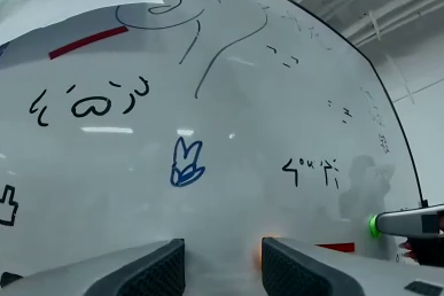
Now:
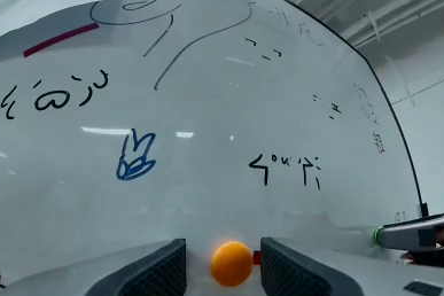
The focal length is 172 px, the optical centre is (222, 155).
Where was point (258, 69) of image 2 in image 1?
[281, 77]
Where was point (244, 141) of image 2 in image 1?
[274, 144]
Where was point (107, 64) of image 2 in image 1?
[143, 70]
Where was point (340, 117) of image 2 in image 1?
[351, 121]
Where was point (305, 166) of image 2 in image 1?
[326, 168]
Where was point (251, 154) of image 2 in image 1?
[283, 158]
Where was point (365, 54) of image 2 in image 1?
[366, 53]
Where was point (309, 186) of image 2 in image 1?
[329, 186]
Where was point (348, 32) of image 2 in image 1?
[349, 31]
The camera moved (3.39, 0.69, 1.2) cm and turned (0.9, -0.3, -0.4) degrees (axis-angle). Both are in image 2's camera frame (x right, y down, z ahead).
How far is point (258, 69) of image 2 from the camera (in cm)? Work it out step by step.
Same point in image 1: (281, 77)
Lens distortion: too large to triangulate
Depth by eye ≈ 19.3 cm
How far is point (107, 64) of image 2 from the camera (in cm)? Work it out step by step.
Same point in image 1: (143, 70)
Lens distortion: too large to triangulate
Depth by eye ≈ 12.4 cm
